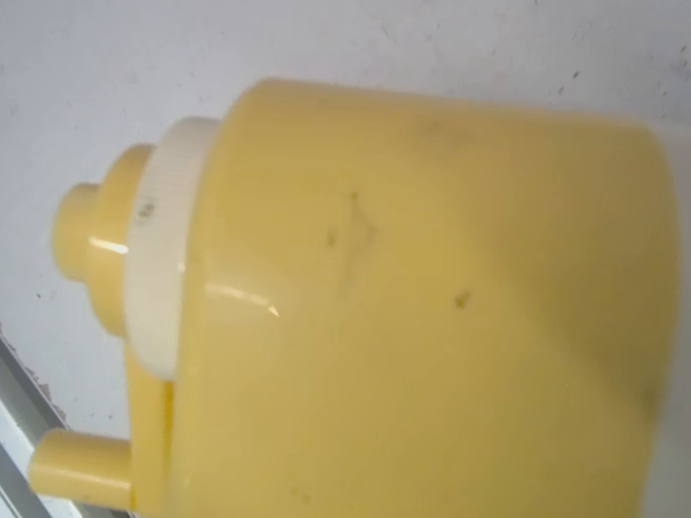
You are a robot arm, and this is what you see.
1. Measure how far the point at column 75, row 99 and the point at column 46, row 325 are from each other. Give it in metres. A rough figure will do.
The distance is about 0.07 metres.
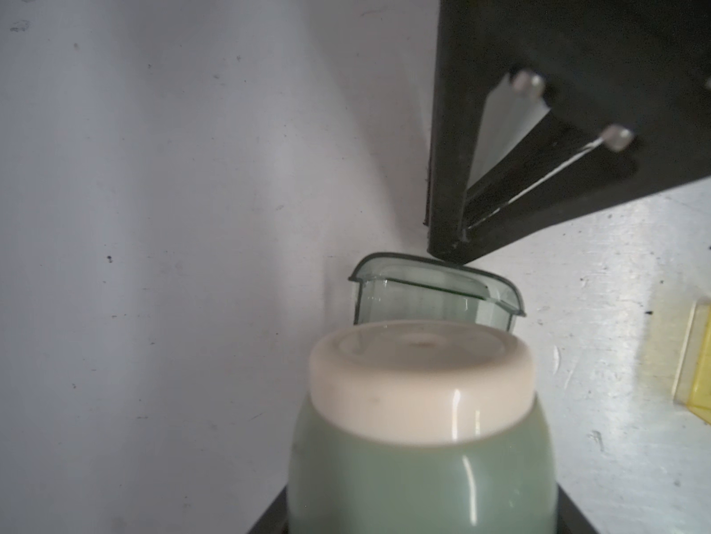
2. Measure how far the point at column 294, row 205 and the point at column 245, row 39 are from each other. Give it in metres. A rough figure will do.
The distance is about 0.07 metres.
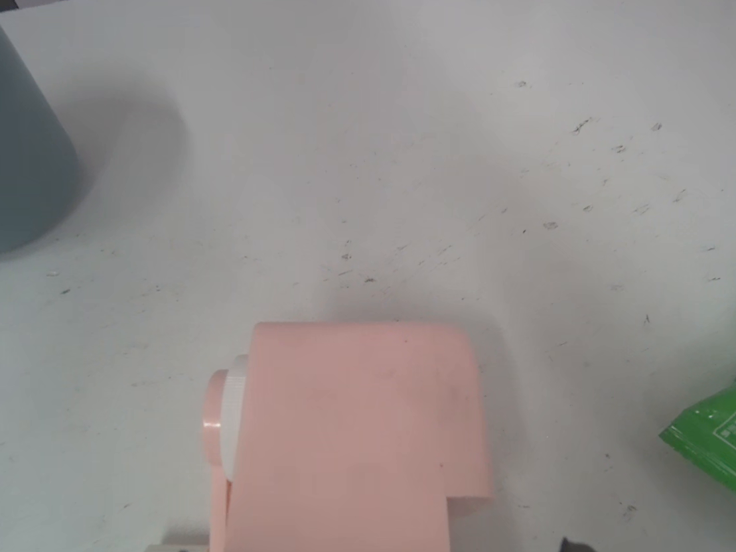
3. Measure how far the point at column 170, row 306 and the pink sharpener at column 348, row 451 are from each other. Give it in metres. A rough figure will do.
The distance is about 0.11 metres.
